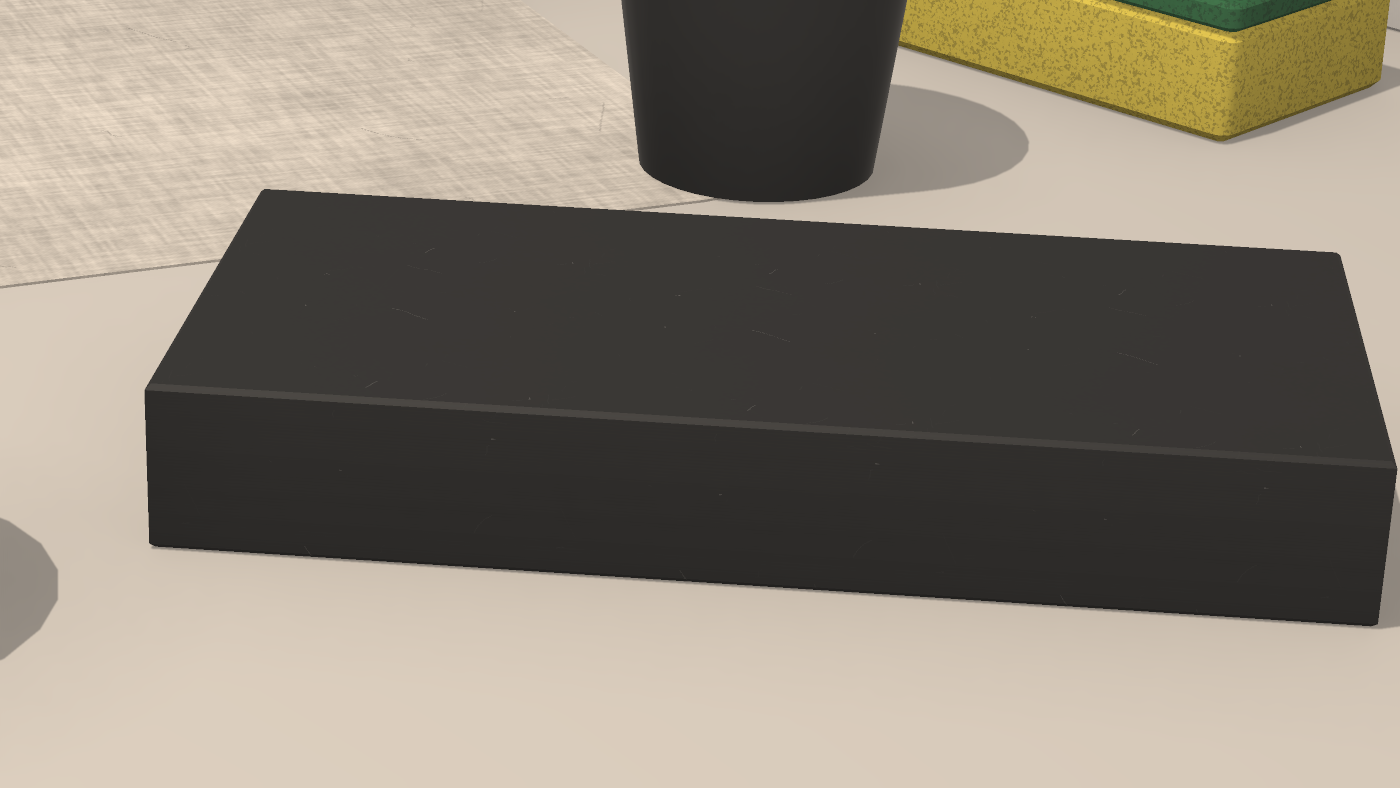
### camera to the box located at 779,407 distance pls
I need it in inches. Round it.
I'd estimate 20 inches.

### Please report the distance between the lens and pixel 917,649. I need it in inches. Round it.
It's about 19 inches away.

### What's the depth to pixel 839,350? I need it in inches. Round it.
Approximately 20 inches.

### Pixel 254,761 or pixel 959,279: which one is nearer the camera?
Pixel 254,761 is closer.

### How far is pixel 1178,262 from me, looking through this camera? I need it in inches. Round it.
Roughly 22 inches.

